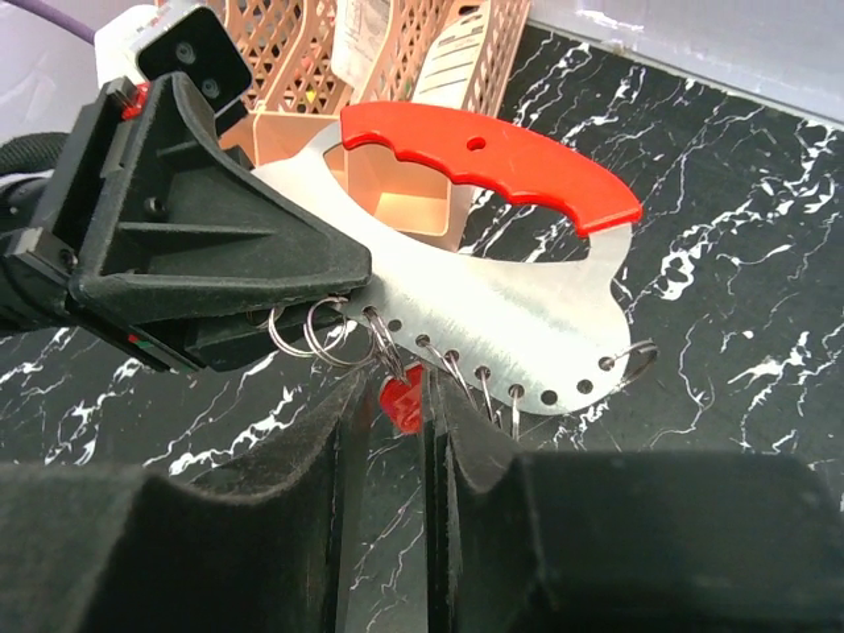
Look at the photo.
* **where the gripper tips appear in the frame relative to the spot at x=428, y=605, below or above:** above
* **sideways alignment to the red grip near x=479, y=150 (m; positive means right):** 0.028
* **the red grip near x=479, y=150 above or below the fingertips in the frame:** above
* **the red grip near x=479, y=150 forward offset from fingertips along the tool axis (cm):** 6.9
